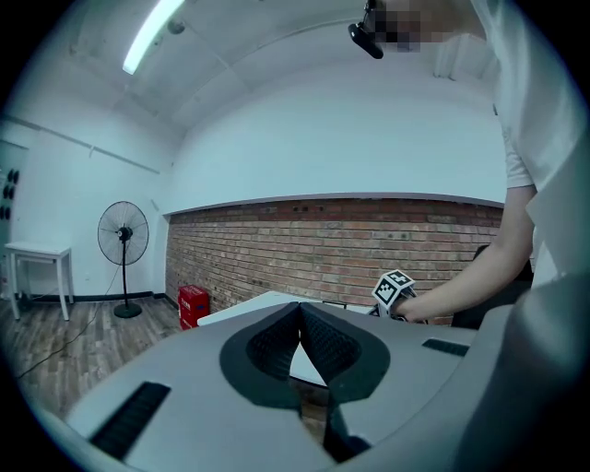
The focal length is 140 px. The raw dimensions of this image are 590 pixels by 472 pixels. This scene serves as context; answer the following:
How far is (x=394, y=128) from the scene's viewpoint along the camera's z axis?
2.199 ft

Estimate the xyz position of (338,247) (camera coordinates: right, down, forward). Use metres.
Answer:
(0.272, 0.077, 0.863)

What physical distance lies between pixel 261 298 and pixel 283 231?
0.48 m

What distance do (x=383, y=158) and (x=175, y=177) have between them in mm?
2600

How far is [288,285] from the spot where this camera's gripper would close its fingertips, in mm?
892

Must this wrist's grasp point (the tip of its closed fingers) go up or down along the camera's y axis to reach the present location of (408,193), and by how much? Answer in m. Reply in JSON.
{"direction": "up", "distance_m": 0.288}

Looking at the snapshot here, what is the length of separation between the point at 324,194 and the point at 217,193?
972 mm

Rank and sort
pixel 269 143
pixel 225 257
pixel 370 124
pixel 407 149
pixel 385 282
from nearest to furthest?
pixel 385 282
pixel 407 149
pixel 370 124
pixel 269 143
pixel 225 257

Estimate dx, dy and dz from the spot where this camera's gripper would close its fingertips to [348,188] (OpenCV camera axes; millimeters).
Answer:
(290, -323, 640)

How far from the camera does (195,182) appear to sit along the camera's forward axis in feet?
4.44

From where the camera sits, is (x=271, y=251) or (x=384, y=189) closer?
(x=384, y=189)

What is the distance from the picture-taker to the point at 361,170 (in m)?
0.73

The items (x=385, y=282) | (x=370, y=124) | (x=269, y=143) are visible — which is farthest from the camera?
(x=269, y=143)

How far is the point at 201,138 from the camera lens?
1523mm

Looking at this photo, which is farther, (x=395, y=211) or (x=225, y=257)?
(x=225, y=257)

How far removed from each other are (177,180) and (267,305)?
2.18 metres

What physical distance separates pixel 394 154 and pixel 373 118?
13.26 inches

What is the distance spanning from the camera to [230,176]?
1124 mm

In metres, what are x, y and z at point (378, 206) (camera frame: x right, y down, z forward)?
(0.523, -0.187, 0.801)

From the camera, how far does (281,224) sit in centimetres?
103.6

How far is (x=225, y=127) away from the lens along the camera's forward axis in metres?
1.32

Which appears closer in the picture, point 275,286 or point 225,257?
point 275,286

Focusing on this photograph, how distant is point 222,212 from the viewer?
1.30 meters

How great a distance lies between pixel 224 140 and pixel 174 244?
5.224 feet

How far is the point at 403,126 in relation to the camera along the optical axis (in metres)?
0.65

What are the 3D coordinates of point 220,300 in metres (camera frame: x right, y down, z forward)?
(-0.721, 0.621, 1.172)

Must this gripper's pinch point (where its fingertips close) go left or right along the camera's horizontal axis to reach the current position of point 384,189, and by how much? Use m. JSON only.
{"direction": "right", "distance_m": 0.482}
